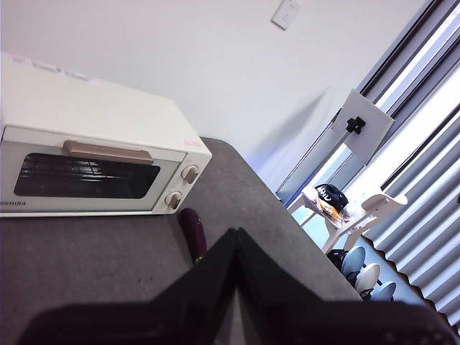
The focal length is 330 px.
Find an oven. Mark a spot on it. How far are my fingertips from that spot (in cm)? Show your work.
Where the fingertips would meet: pixel (238, 251), depth ≈ 12.3 cm
Oven: pixel (94, 143), depth ≈ 48.6 cm
Ahead = object depth - fingertip depth = 48.6 - 12.3 = 36.3 cm
Right of the fingertips ≈ -21.0 cm
Down from the fingertips ≈ -7.4 cm
Total distance = √(ahead² + right² + down²) = √(36.3² + (-21.0)² + (-7.4)²) = 42.6 cm
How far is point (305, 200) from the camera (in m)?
2.27
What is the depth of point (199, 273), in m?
0.09
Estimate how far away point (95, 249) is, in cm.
57.8
